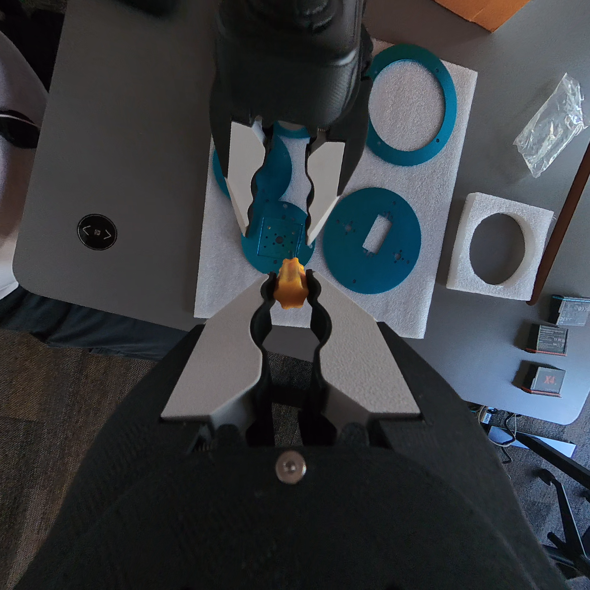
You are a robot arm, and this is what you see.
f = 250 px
Which of point [550, 530] and point [297, 254] is the camera farther from? point [550, 530]
How far back from the lens is point [281, 141] (mm)? Number only. 255
Of point [328, 554] and point [481, 310], which lies nearer to the camera? point [328, 554]
Point [216, 261] — depth (mm)? Number only. 264
Any idea how far point [281, 141] is from point [481, 310] (mm)? Number only. 326
how far is it point [297, 254] to point [216, 261]
Answer in mm. Number only. 87
How far does the camera sit from point [190, 177] (mm)? Number only. 251
distance point [190, 177] and point [328, 554]
Answer in mm. Number only. 288
